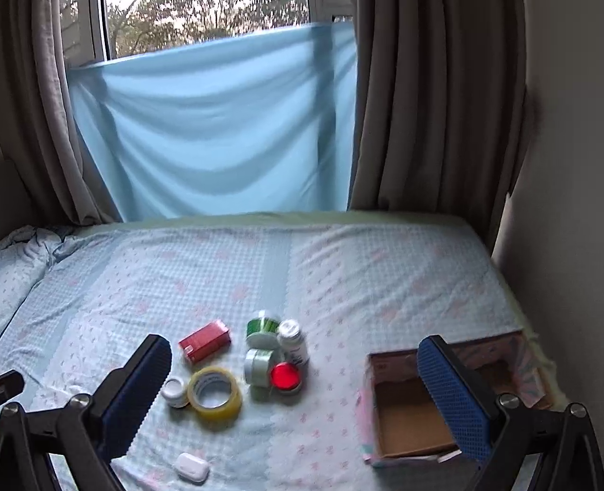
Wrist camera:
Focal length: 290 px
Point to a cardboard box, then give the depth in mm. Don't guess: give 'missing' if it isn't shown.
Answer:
(406,410), 427 mm
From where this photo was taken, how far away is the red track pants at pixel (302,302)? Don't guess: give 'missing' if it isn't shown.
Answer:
missing
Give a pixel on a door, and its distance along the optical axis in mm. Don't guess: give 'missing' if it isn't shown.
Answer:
missing
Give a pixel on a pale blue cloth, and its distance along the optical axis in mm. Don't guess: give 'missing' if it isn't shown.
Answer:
(217,130), 1030 mm
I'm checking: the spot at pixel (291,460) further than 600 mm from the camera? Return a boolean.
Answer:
false
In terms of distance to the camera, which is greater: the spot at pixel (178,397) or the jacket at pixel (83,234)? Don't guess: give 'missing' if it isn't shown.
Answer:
missing
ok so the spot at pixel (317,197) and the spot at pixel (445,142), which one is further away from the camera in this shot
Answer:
the spot at pixel (317,197)
